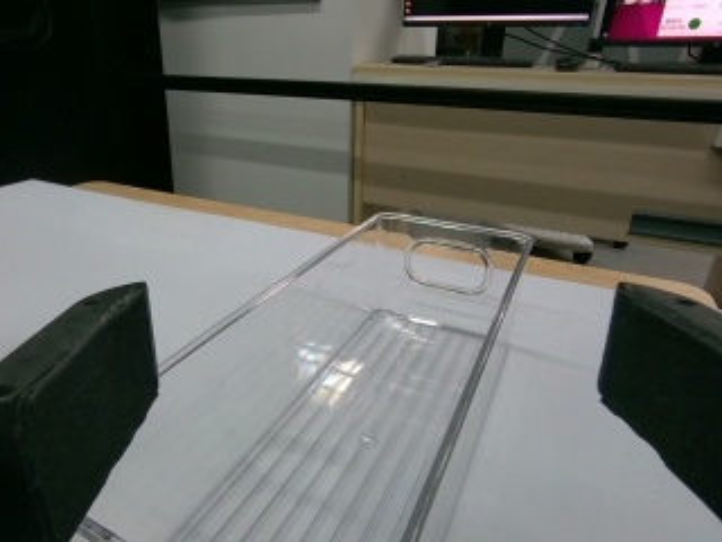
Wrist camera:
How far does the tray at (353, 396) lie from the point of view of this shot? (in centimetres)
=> 26.4 cm.
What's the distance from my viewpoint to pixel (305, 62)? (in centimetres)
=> 147.6 cm.
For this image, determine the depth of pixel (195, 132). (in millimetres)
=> 1757 mm.
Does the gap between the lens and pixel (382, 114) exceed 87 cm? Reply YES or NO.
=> YES.
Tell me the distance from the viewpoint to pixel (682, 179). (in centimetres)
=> 125.3 cm.
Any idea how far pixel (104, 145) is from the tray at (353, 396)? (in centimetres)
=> 154.9 cm.
